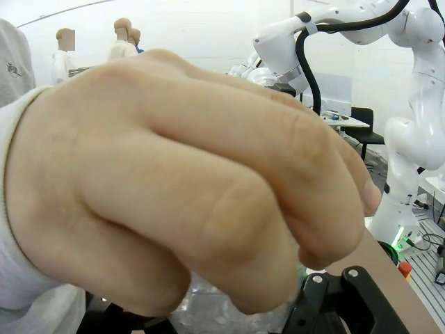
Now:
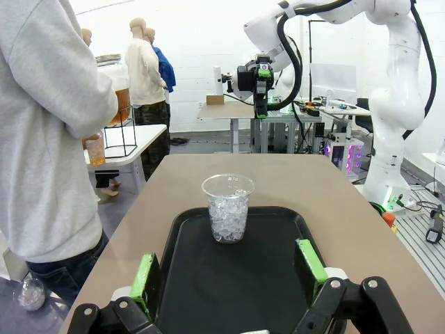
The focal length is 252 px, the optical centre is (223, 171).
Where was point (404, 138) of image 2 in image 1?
[419, 173]
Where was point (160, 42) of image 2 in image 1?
[143, 43]
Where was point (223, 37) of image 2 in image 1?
[211, 40]
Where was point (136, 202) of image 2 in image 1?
hidden
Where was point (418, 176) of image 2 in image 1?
hidden
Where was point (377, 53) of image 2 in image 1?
[369, 61]
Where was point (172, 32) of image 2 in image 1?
[158, 33]
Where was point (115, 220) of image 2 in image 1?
hidden
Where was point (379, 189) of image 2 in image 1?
[391, 229]
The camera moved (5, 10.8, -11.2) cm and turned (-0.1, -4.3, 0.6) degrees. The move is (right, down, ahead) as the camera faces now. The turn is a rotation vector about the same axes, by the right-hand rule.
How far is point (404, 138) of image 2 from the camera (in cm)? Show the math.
Same point in image 1: (419, 173)
Lens distortion: too large to triangulate
Depth ≈ 69.6 cm
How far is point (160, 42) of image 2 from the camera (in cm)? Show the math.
Same point in image 1: (143, 43)
Lens distortion: too large to triangulate
Depth ≈ 354.8 cm
